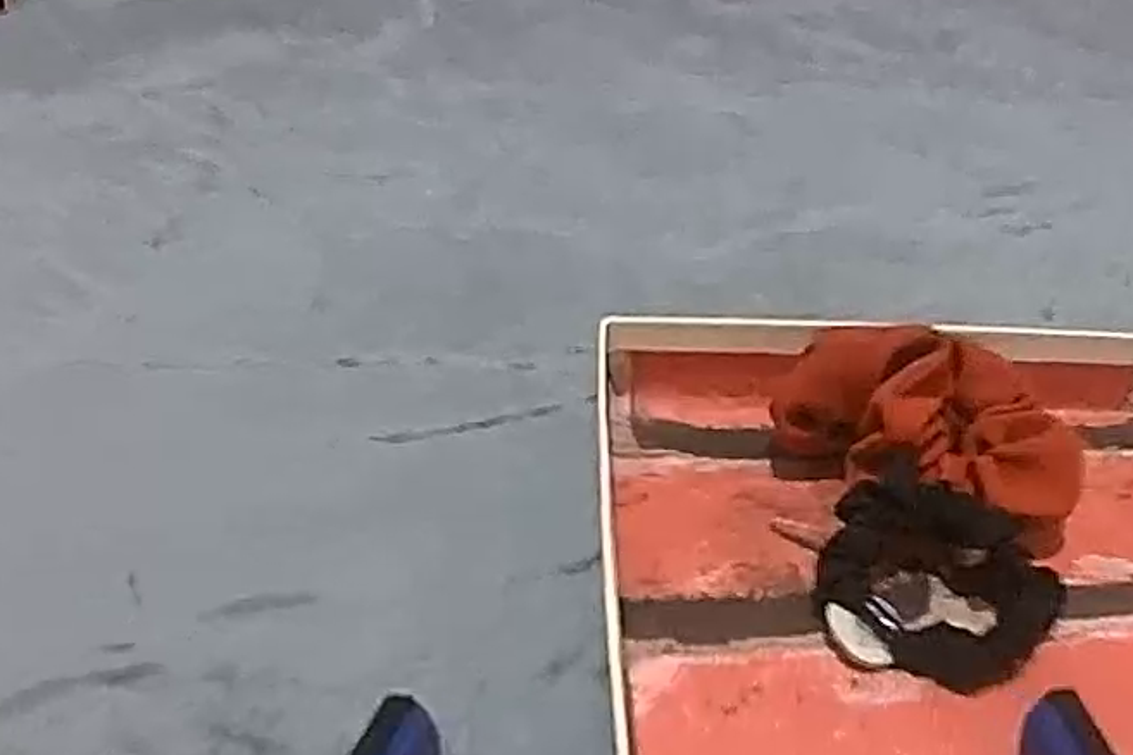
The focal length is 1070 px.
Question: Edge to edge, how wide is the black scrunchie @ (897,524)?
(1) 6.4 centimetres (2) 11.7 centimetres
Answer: 1

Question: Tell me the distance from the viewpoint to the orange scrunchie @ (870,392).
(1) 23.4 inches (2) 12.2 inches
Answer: 2

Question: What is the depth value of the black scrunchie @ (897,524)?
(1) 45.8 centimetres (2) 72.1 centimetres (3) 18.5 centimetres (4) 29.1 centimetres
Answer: 4

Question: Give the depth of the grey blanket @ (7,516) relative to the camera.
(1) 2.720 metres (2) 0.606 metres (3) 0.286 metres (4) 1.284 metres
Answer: 3

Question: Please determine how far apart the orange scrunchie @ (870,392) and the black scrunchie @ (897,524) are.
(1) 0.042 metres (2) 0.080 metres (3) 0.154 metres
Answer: 1

